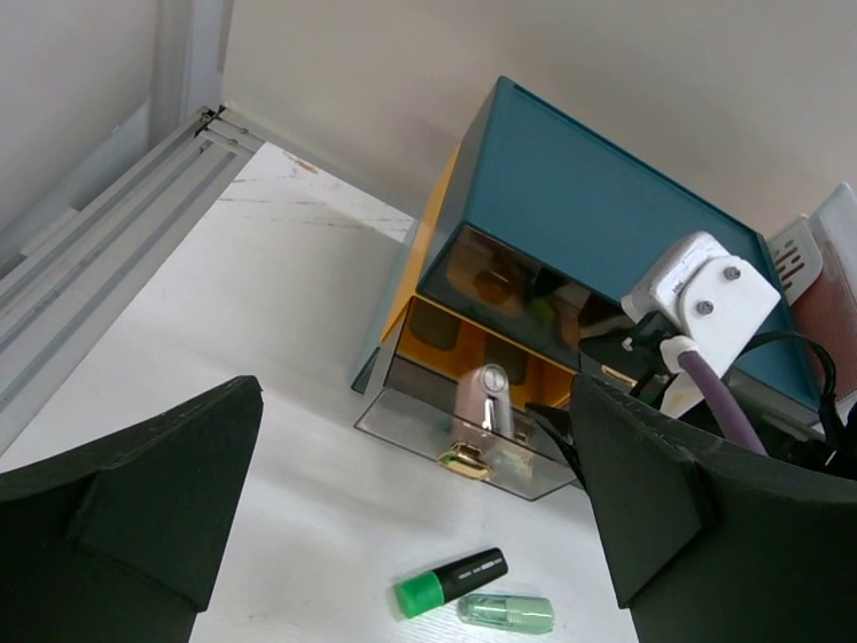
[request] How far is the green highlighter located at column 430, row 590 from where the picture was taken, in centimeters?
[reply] 40.9
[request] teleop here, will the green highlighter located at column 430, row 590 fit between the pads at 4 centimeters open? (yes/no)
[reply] Yes
